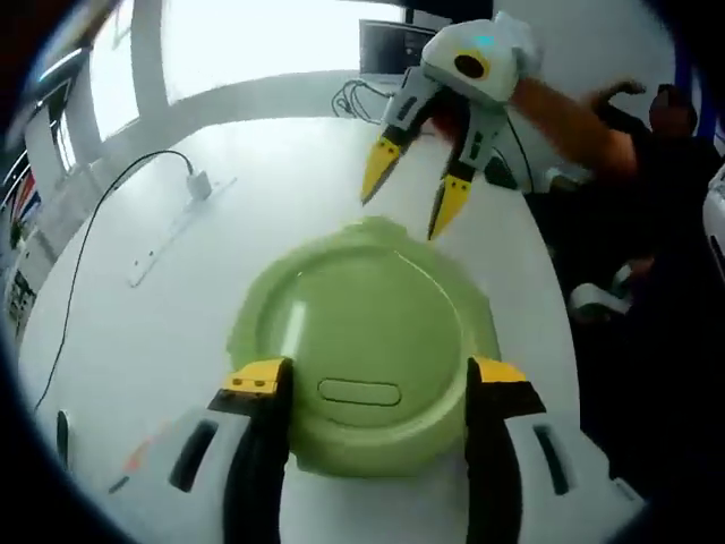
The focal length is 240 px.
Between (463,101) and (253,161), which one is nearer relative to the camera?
(463,101)

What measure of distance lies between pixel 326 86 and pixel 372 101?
44.8 cm

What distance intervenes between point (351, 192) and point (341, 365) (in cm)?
30.6

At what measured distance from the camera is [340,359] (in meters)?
0.126

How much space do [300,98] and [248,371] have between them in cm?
150.0

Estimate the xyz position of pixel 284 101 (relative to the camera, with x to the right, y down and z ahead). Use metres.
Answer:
(-0.525, -0.990, 1.144)

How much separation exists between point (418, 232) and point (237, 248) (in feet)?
0.796

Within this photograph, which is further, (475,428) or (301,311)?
(301,311)

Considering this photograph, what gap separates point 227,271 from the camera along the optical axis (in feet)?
0.828

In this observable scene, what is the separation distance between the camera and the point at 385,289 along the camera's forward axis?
0.514ft

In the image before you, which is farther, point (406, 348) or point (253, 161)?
point (253, 161)

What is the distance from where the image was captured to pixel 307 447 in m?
0.091

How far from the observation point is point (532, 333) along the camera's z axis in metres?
0.215

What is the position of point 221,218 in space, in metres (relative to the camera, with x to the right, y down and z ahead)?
(-0.238, -0.073, 0.322)

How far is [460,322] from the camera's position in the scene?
0.145 m

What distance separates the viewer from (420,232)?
0.316 meters

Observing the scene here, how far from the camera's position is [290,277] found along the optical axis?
0.521 feet

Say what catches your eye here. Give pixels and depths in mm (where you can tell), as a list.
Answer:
- round pale-green plastic container lid (365,329): 140 mm
- round white tabletop (147,329)
